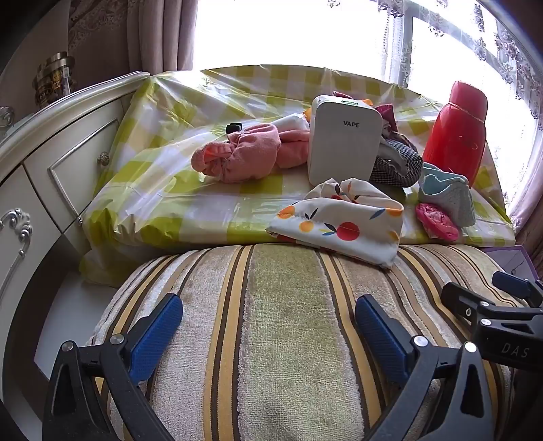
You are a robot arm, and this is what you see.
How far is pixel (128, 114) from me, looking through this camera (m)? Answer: Maybe 0.303 m.
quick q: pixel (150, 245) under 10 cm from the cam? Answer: No
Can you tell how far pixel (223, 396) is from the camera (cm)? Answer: Around 6.8 cm.
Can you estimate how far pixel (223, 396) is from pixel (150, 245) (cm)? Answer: Best guess: 21.5 cm.
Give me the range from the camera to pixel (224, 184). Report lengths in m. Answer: Somewhere near 0.282 m.
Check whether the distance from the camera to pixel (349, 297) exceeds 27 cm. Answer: No
